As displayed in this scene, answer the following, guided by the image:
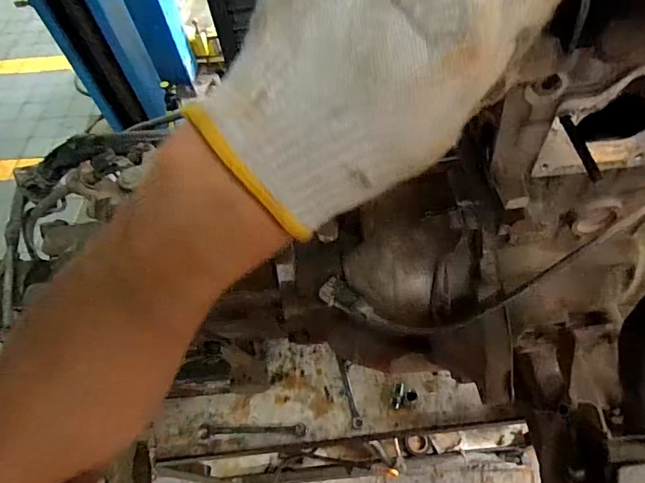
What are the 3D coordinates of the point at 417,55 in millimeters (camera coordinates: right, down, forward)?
(32, -62, 146)

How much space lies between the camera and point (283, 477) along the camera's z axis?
3.726 ft

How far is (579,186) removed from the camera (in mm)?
352

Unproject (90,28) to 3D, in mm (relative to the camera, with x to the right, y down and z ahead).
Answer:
(-965, -888, 1876)

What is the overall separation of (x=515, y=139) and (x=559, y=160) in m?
0.038

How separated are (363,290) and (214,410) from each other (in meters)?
0.428

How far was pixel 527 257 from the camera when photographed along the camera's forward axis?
0.416 m

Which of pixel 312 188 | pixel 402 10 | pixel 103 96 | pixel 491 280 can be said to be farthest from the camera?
pixel 103 96

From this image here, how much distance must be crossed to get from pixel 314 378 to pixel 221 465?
51.1cm

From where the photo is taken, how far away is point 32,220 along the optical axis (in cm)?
59.4

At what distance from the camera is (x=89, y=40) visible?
1.894 m

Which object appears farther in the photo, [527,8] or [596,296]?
[596,296]

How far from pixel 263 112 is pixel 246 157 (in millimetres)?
17

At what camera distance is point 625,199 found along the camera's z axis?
1.180 ft

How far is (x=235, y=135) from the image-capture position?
16.4 centimetres

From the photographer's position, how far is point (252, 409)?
0.687 metres

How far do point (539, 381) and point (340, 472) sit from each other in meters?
0.656

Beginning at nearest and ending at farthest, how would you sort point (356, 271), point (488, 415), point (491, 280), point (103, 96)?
point (491, 280) < point (356, 271) < point (488, 415) < point (103, 96)

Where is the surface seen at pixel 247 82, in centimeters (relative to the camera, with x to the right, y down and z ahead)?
(-2.7, -5.9, 16.5)

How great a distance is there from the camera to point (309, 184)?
164 millimetres

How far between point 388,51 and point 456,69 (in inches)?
0.93

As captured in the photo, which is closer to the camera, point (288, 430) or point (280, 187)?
point (280, 187)

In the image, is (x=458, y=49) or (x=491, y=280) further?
(x=491, y=280)
